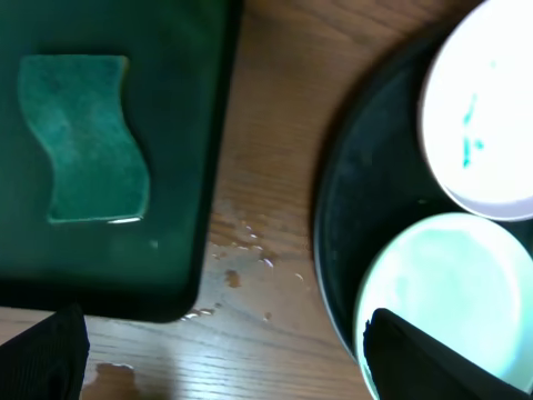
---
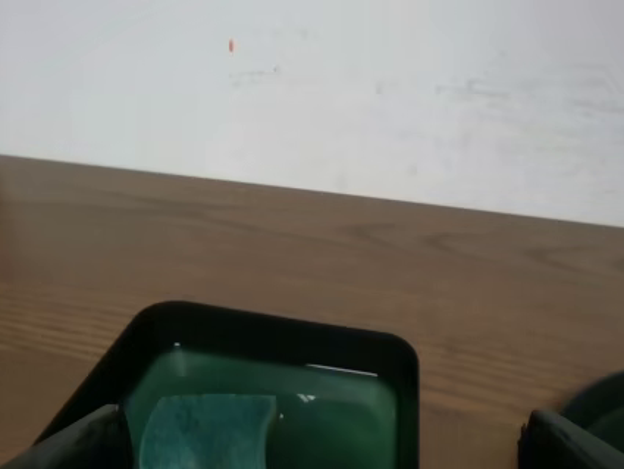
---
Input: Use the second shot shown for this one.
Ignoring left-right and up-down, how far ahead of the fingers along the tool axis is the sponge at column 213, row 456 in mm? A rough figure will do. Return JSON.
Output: {"value_mm": 103}
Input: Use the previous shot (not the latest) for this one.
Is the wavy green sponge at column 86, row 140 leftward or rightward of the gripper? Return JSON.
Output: {"value": "left"}
